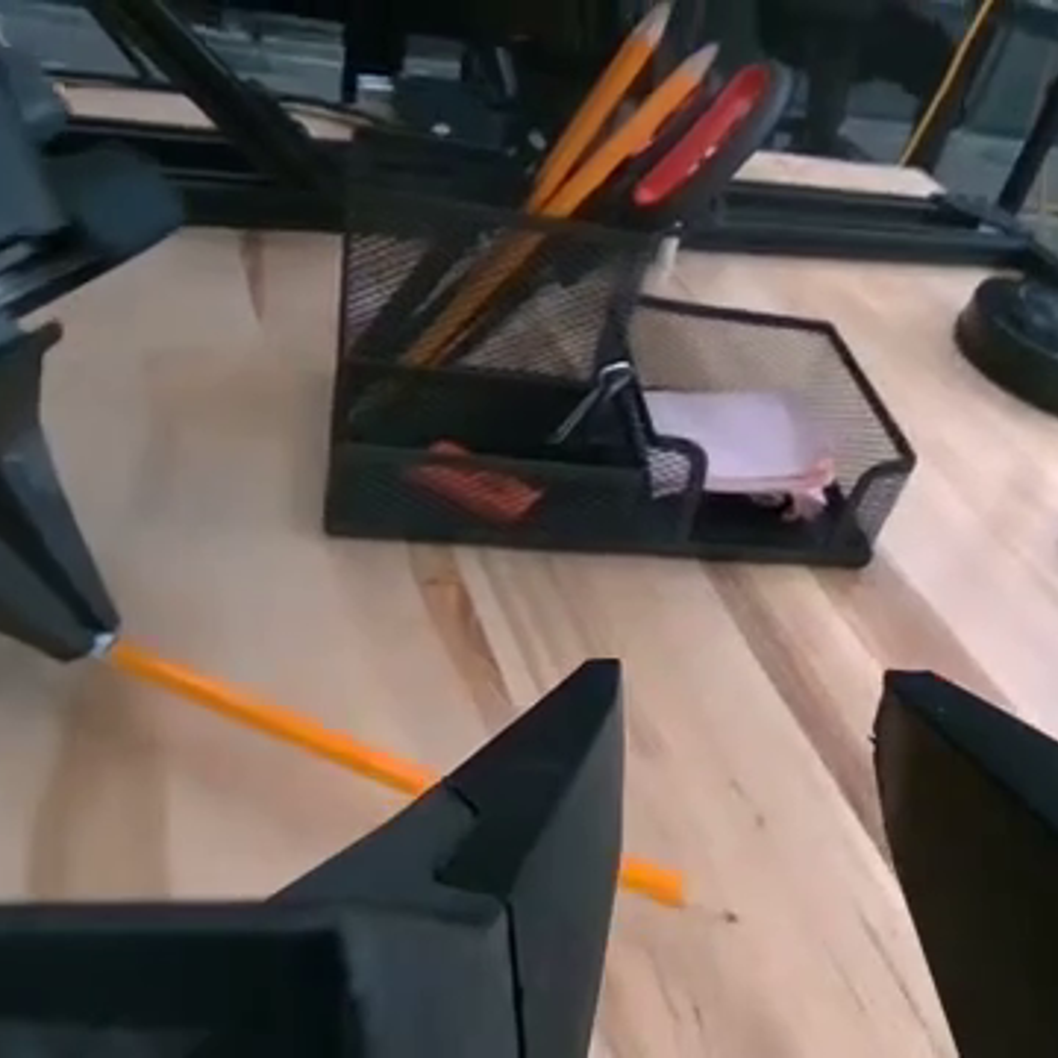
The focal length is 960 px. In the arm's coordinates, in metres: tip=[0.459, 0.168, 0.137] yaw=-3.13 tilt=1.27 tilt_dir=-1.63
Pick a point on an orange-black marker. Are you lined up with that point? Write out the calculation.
Orange-black marker: at (451, 486)
Where the gripper would land if lowered straight down: below the picture
Offset right in the picture ≈ -0.062 m
Offset up in the picture ≈ 0.182 m
Picture right, in the arm's axes = (cos(yaw), sin(yaw)) = (cos(-3.13), sin(-3.13)) = (-1.000, -0.012)
Picture up, in the arm's axes = (-sin(yaw), cos(yaw)) = (0.012, -1.000)
Move = offset right * picture right + offset up * picture up = -0.062 * (-1.000, -0.012) + 0.182 * (0.012, -1.000) = (0.064, -0.181) m
Target = tip + move = (0.459, 0.168) + (0.064, -0.181) = (0.523, -0.013) m
Distance to move = sqrt(0.064^2 + (-0.181)^2) = 0.192 m
Lined up (within 0.02 m)? 0.192 >= 0.02, so no
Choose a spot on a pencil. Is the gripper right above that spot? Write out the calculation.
Pencil: at (345, 747)
Where the gripper would land if lowered straight down: below the picture
Offset right in the picture ≈ -0.071 m
Offset up in the picture ≈ 0.088 m
Picture right, in the arm's axes = (cos(yaw), sin(yaw)) = (cos(-3.13), sin(-3.13)) = (-1.000, -0.012)
Picture up, in the arm's axes = (-sin(yaw), cos(yaw)) = (0.012, -1.000)
Move = offset right * picture right + offset up * picture up = -0.071 * (-1.000, -0.012) + 0.088 * (0.012, -1.000) = (0.072, -0.087) m
Target = tip + move = (0.459, 0.168) + (0.072, -0.087) = (0.531, 0.081) m
Distance to move = sqrt(0.072^2 + (-0.087)^2) = 0.113 m
Lined up (within 0.02 m)? 0.113 >= 0.02, so no
